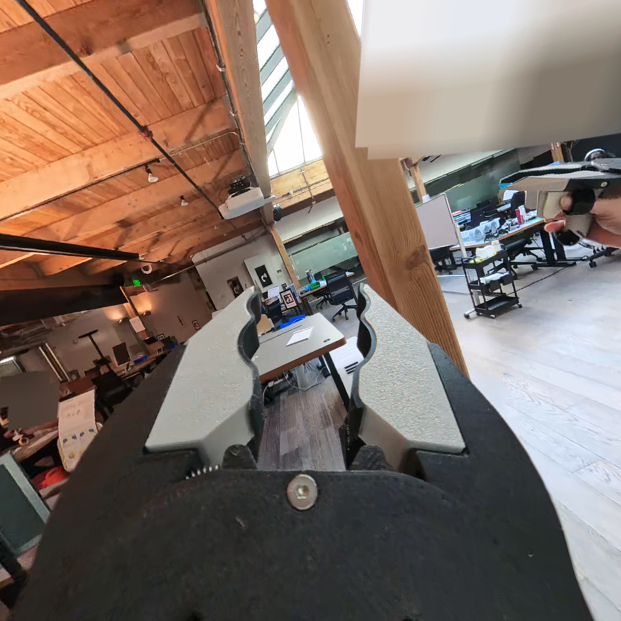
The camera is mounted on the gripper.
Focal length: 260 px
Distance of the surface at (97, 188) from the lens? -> Somewhere near 3.58 m.
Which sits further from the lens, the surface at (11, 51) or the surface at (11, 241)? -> Probably the surface at (11, 241).
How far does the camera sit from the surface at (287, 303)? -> Its depth is about 4.10 m.
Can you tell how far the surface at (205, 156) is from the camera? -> Approximately 3.95 m.
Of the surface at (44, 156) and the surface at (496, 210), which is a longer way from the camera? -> That would be the surface at (496, 210).
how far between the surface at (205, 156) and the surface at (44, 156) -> roughly 1.86 m
